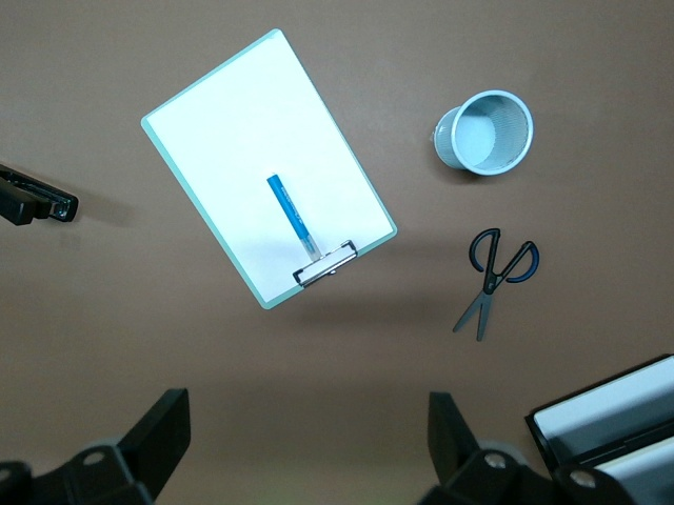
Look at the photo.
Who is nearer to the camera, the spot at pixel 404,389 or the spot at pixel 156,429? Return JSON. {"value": "spot at pixel 156,429"}
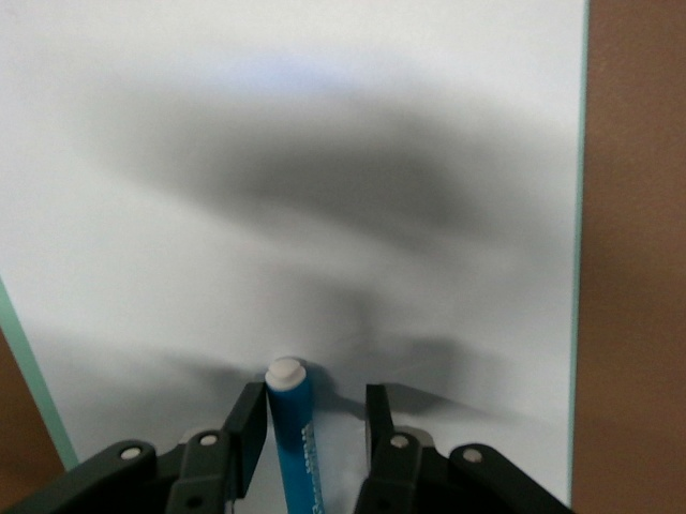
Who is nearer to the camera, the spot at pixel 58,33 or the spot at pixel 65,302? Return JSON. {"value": "spot at pixel 58,33"}
